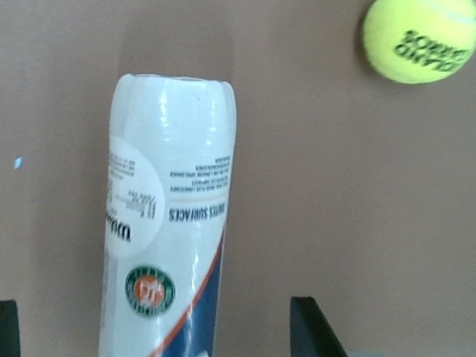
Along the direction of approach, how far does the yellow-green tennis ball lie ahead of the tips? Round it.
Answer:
roughly 0.12 m
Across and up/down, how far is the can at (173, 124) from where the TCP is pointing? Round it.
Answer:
right: 0.01 m; up: 0.06 m
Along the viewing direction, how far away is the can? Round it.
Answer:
roughly 0.25 m
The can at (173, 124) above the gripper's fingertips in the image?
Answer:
yes
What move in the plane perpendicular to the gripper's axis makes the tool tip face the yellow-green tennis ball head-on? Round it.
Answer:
right: 0.15 m; up: 0.11 m
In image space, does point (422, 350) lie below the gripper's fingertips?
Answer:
yes
